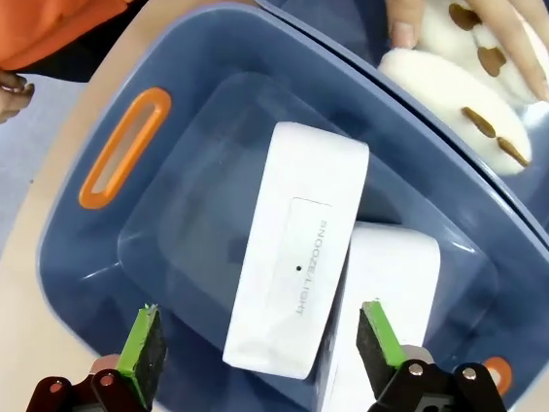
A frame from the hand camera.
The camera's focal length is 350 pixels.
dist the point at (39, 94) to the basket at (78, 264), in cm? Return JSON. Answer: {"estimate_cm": 140.1}
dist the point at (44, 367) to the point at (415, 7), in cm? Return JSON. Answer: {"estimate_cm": 43.5}
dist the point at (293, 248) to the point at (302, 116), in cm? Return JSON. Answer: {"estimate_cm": 10.7}
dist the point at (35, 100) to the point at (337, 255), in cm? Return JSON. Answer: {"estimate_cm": 153.5}
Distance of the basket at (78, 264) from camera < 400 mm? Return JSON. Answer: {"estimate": true}
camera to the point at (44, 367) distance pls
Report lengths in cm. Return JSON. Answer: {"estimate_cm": 27.7}
